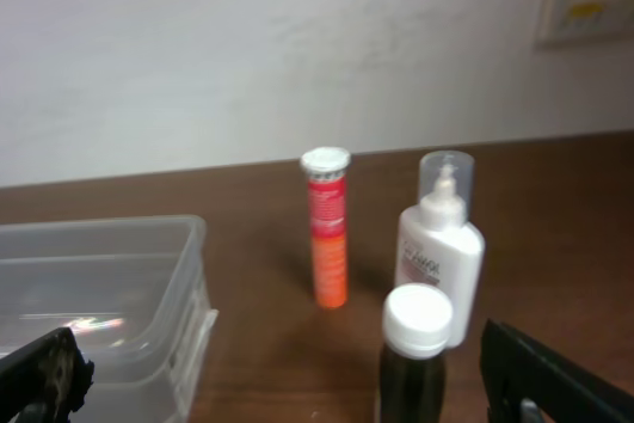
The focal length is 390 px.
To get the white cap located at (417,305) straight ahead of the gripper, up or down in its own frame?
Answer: Move down.
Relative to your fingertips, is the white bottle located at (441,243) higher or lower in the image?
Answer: The white bottle located at (441,243) is higher in the image.
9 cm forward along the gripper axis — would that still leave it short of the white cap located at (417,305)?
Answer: No.
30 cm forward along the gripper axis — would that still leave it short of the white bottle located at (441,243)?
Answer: No.
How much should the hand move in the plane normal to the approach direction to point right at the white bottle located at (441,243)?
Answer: Go 11.0 cm right and 5.0 cm down.
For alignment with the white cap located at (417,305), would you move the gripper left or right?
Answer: Confirmed: right.
